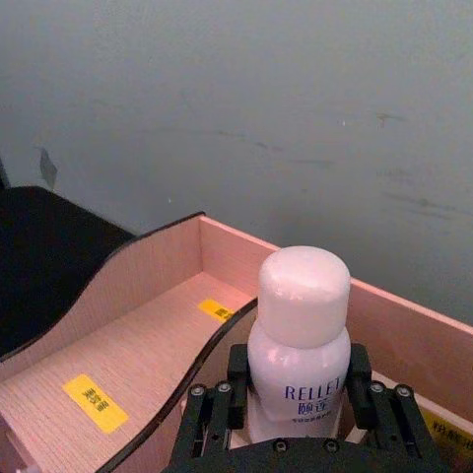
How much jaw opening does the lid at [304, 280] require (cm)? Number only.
3.2
